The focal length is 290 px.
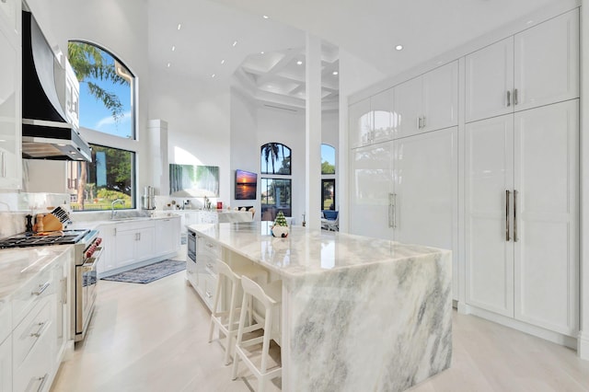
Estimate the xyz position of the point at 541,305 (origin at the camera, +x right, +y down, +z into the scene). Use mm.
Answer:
(2155, 959, 2559)

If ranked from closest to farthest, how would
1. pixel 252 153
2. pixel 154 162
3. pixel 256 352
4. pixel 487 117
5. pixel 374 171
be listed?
pixel 256 352 < pixel 487 117 < pixel 374 171 < pixel 154 162 < pixel 252 153

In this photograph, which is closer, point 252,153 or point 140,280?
point 140,280

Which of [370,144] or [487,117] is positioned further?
[370,144]

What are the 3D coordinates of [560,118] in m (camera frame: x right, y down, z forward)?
(2.22, -0.65, 2.44)

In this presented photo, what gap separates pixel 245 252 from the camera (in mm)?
1973

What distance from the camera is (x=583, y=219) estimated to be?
229 cm

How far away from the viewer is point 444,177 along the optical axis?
333cm

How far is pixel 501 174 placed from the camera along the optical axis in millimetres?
2838

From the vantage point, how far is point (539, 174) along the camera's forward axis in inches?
101

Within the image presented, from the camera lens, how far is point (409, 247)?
2227 millimetres

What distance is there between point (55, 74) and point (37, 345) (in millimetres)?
3041

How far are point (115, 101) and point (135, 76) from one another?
724 mm

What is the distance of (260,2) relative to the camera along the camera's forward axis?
2699 mm

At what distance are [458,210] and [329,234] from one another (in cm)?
148

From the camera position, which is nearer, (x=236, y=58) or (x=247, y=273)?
(x=247, y=273)

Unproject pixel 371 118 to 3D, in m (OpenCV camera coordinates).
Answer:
(1.11, -1.13, 4.25)

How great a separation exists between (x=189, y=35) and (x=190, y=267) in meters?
5.58

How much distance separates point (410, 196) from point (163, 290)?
11.4 ft

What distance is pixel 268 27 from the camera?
6648 mm

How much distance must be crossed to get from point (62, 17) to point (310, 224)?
16.3 feet

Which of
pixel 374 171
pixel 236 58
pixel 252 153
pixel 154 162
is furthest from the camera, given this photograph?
pixel 252 153

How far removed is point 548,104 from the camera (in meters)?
2.51
